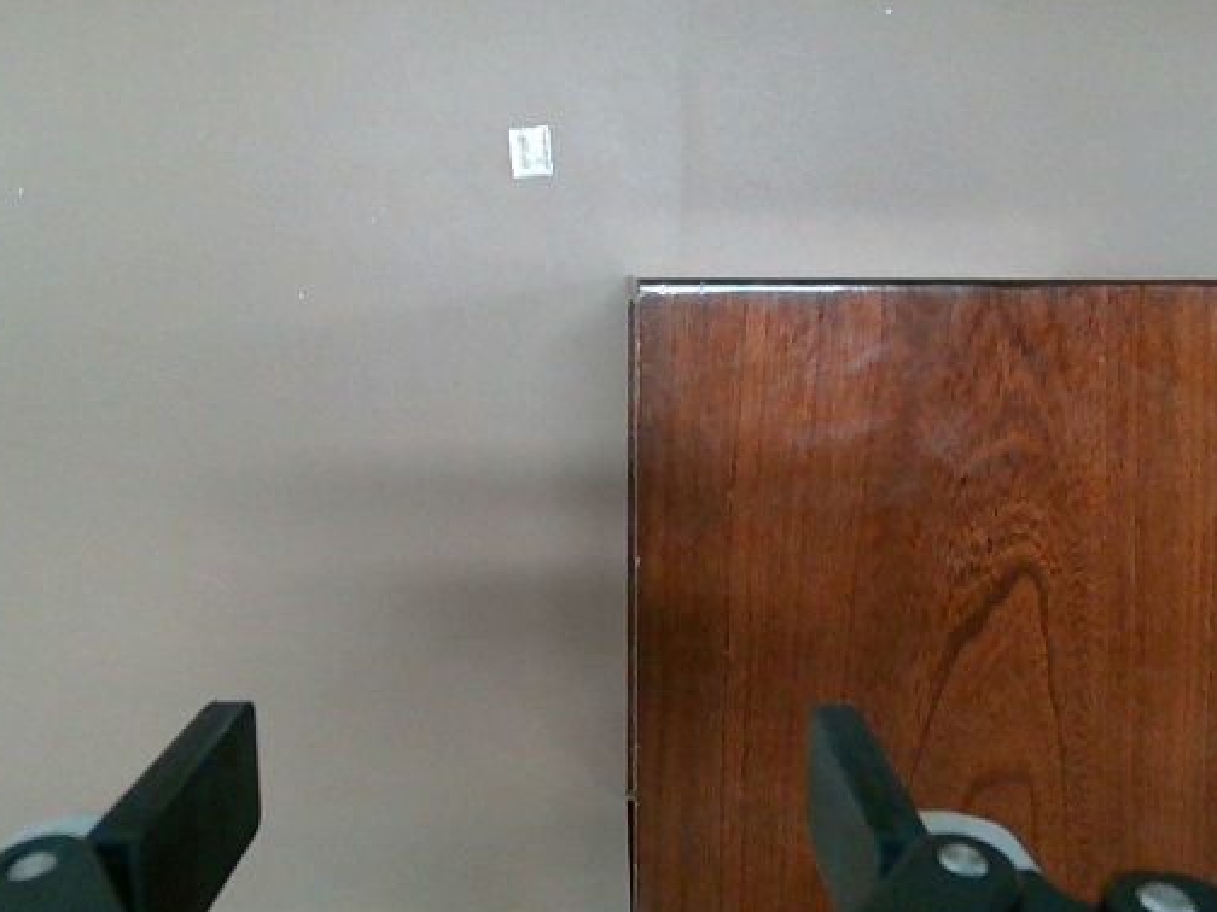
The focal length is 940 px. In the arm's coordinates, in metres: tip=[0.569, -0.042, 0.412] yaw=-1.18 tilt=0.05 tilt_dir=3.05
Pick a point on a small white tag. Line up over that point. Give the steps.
Small white tag: pixel (527, 143)
Spot straight below the gripper: (590, 385)
Gap right in the image ~ -0.035 m
Gap up in the image ~ 0.147 m
Image right, in the arm's axes = (cos(yaw), sin(yaw)) = (cos(-1.18), sin(-1.18)) = (0.381, -0.925)
Image up, in the arm's axes = (-sin(yaw), cos(yaw)) = (0.925, 0.381)
Move = gap right * image right + gap up * image up = -0.035 * (0.381, -0.925) + 0.147 * (0.925, 0.381) = (0.123, 0.088) m
New position = tip + move = (0.569, -0.042) + (0.123, 0.088) = (0.692, 0.046) m
Length of the move = sqrt(0.123**2 + 0.088**2) = 0.151 m
Lined up before moving (within 0.02 m)? 0.151 >= 0.02, so no
